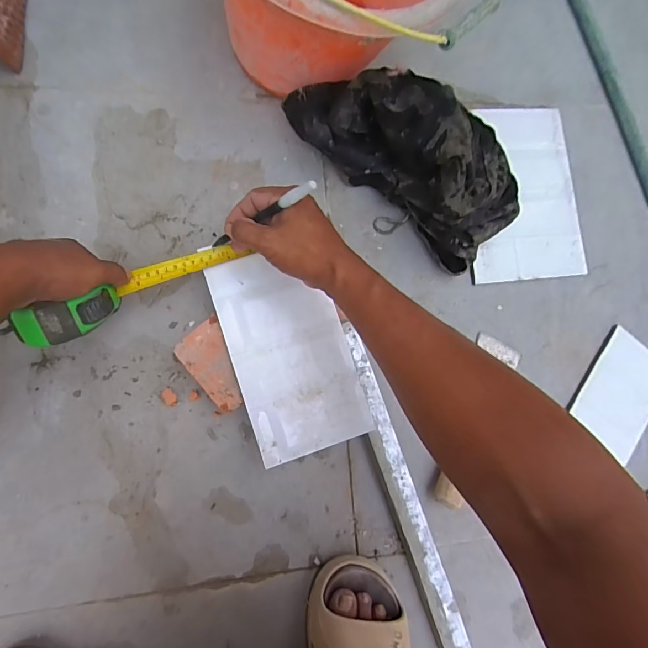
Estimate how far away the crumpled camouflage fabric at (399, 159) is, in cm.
48.7
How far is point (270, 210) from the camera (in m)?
0.38
